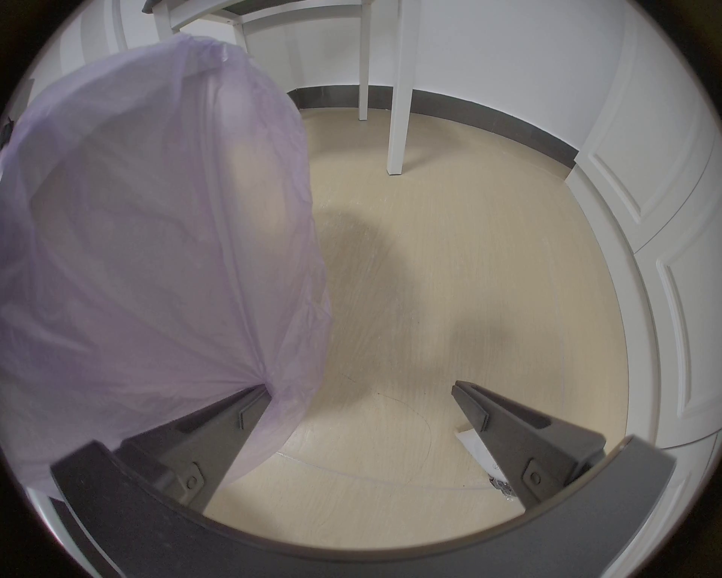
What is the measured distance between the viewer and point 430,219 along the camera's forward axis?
0.306 metres

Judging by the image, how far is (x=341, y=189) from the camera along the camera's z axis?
0.343 meters

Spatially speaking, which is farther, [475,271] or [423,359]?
[475,271]

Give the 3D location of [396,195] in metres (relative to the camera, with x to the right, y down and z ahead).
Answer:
(0.066, -0.171, 0.334)

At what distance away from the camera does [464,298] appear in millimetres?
242

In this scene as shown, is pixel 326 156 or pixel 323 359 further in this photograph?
pixel 326 156

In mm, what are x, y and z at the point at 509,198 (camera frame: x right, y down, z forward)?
(332, -203, 345)

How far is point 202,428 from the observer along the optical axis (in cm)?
4.1

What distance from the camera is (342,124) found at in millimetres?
509

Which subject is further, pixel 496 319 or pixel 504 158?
pixel 504 158

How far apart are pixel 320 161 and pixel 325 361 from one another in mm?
423

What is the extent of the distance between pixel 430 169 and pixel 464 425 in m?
0.470

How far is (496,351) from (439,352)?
0.258ft

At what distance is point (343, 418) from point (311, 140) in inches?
24.66

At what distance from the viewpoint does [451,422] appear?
0.582ft

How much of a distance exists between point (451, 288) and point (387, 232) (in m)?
0.127

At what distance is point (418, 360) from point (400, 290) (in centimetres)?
9.0

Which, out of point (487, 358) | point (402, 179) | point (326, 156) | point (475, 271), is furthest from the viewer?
point (326, 156)

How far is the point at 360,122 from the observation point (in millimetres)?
516

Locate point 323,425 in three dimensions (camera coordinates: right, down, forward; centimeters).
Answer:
(-4.0, 14.5, 18.1)

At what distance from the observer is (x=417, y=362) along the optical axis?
8.25 inches

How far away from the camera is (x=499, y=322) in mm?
227

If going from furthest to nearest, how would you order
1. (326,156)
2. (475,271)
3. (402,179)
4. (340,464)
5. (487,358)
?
(326,156) → (402,179) → (475,271) → (487,358) → (340,464)
